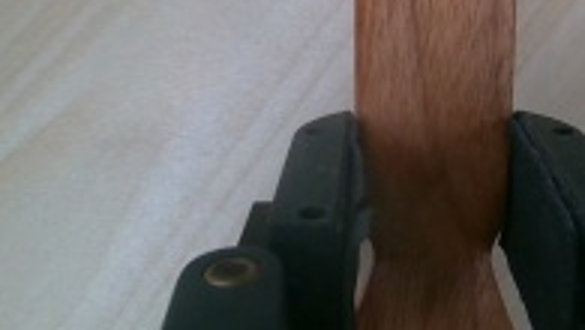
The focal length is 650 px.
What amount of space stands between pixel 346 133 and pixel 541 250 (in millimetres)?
33

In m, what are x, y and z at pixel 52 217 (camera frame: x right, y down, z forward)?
(-0.050, 0.011, 0.145)

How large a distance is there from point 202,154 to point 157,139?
0.033 ft

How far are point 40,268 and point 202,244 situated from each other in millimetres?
34

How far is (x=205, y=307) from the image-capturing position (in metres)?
0.07

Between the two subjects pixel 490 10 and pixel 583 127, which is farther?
pixel 583 127

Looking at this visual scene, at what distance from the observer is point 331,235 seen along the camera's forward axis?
0.07 m

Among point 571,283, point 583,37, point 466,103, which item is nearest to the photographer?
point 571,283

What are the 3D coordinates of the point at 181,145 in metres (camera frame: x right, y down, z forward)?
(-0.023, -0.004, 0.142)

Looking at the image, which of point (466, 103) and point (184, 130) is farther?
point (184, 130)

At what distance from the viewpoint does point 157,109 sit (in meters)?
0.14

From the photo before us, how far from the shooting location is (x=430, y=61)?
0.308 feet

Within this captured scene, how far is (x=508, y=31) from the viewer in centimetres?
9.3

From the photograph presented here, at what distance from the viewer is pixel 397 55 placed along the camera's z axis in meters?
0.10

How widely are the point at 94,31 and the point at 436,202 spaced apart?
0.09 metres

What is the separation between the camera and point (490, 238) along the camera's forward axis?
0.10 meters

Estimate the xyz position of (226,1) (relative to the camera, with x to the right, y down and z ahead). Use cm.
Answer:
(-1.4, -3.5, 14.0)

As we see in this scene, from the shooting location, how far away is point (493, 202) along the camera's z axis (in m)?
0.10

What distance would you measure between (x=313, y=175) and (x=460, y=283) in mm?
30

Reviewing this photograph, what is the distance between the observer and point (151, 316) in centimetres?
14.4

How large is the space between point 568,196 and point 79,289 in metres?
0.11

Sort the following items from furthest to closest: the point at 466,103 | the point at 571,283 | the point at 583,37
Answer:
the point at 583,37 > the point at 466,103 > the point at 571,283
